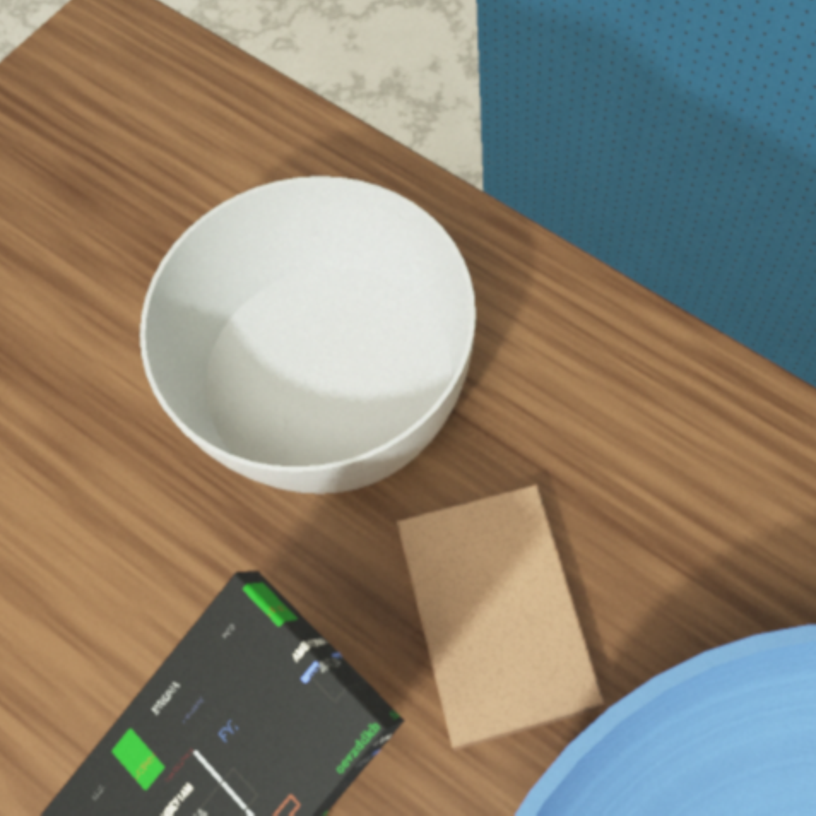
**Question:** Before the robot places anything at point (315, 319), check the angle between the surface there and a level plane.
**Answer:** Around 0°.

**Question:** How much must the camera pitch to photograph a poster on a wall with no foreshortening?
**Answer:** Around 66°.

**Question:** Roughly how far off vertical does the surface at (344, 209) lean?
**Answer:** Around 8°.

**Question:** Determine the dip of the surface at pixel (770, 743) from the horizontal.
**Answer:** Around 41°.

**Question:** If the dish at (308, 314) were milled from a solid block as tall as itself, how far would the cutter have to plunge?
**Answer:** Around 5 centimeters.

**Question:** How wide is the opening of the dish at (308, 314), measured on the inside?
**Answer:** Around 12 centimeters.

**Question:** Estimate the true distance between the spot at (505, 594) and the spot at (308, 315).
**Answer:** Around 14 centimeters.

